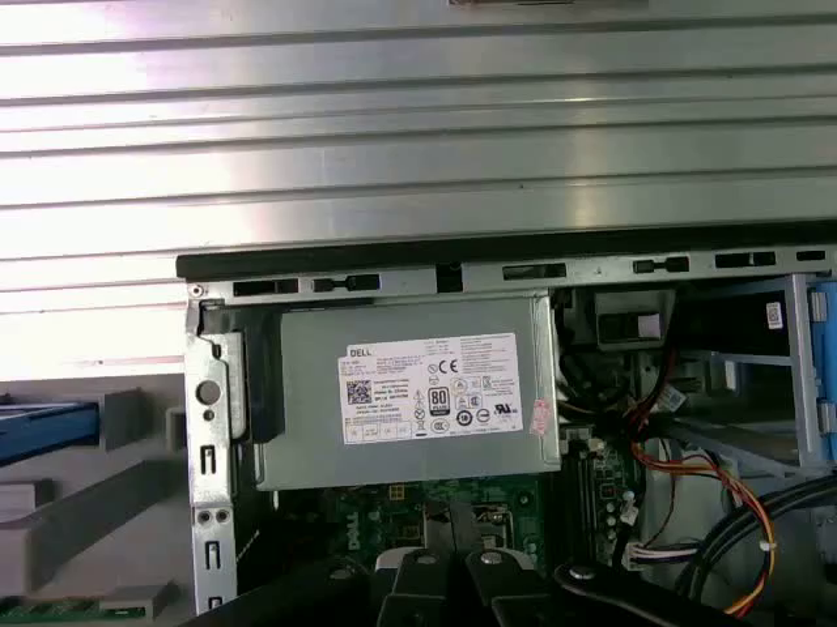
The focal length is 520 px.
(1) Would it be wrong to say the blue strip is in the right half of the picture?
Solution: yes
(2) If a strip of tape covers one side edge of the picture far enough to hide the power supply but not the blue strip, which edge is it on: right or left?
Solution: right
